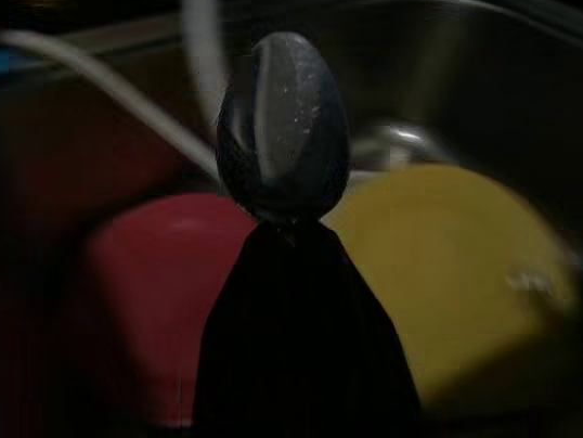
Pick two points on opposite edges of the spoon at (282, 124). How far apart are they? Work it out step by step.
Actual span ~ 4.5 cm
Opposite edges: (282, 31), (282, 220)
Span in the image = 220 - 31 = 189 px
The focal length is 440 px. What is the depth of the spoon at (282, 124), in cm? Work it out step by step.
Depth = focal length * actual span / span in the image = 440 * 4.5 / 189 = 10.5 cm
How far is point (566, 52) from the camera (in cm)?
40.3
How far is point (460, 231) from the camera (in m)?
0.36
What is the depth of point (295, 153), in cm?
9.9
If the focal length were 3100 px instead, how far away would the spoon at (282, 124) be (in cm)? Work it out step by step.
Depth = focal length * actual span / span in the image = 3100 * 4.5 / 189 = 73.8 cm
